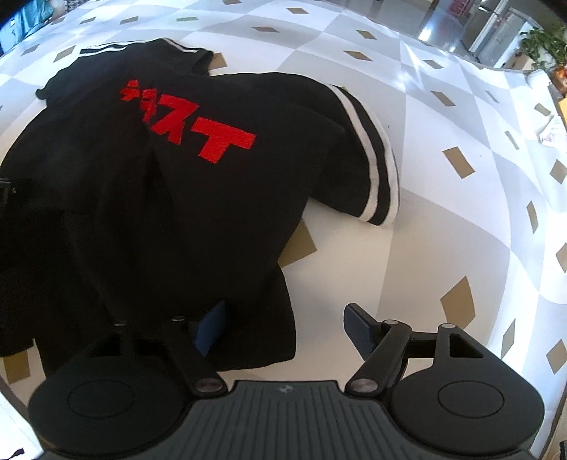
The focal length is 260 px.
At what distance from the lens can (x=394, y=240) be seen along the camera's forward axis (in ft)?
0.658

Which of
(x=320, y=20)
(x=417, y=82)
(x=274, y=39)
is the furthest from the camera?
(x=320, y=20)

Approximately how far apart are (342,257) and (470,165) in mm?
242

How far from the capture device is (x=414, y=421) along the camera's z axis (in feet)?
0.137

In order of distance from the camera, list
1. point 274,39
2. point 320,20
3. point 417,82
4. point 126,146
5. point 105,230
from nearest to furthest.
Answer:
point 105,230
point 126,146
point 274,39
point 417,82
point 320,20

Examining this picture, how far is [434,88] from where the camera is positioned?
0.363 metres

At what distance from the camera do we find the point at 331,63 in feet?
0.973

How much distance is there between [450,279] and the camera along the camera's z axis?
0.196m

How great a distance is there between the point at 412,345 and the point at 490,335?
0.220m

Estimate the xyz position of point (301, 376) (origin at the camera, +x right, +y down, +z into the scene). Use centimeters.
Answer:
(1.0, 8.0, 14.8)

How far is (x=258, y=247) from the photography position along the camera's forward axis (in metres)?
0.146

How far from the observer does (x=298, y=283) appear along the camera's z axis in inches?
6.86

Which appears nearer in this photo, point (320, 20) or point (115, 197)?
point (115, 197)

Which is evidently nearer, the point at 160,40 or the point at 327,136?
the point at 327,136

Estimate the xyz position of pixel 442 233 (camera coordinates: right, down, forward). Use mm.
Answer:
(145, -12, 212)

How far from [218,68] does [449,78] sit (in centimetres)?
47.8

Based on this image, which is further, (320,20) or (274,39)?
(320,20)

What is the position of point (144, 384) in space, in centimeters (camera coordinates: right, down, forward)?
(-3.5, 3.4, 5.2)

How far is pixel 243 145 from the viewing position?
16.2 cm

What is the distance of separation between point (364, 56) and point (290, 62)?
174mm

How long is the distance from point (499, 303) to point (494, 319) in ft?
0.061

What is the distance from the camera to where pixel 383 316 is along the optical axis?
0.576 ft

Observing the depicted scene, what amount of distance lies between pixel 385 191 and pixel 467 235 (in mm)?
115
